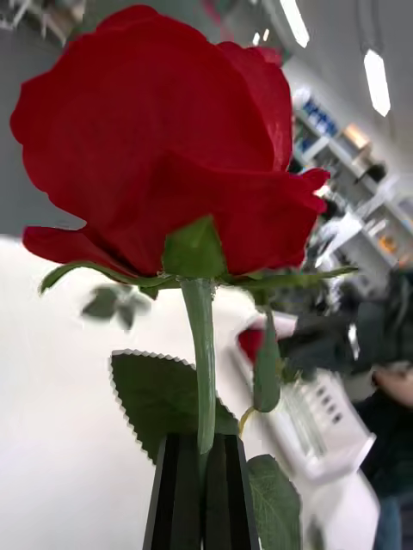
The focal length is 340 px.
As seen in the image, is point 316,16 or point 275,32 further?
point 275,32

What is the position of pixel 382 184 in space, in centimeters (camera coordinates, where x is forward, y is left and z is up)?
(518.3, -275.1, 141.1)

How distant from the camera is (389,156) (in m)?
5.169

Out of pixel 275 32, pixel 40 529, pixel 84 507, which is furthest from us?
pixel 275 32

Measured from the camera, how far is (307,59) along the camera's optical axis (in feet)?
18.647

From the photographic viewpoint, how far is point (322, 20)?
4438mm

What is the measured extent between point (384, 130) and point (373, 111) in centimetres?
34.3

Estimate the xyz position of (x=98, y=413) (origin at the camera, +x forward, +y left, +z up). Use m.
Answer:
(0.434, 0.137, -0.180)

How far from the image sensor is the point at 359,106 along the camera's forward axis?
17.719 ft

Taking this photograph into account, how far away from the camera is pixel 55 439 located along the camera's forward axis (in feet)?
1.219

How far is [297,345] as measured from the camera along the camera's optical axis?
0.360 m

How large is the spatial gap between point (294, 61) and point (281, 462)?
6902 millimetres

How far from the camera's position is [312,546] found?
0.576 meters

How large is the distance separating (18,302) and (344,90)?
6387 mm

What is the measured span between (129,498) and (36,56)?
4593mm

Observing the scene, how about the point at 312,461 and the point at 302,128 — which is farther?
the point at 302,128

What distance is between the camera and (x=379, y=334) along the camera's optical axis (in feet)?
1.130

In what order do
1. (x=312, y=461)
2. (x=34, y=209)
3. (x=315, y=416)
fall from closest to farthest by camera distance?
(x=312, y=461)
(x=315, y=416)
(x=34, y=209)

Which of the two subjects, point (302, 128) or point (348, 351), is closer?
point (348, 351)

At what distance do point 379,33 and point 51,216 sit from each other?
13.411ft

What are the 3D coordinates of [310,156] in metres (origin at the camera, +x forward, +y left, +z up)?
(5.756, -1.807, 2.034)

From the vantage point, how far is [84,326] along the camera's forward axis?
514 mm

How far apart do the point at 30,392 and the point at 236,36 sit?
6.723 metres
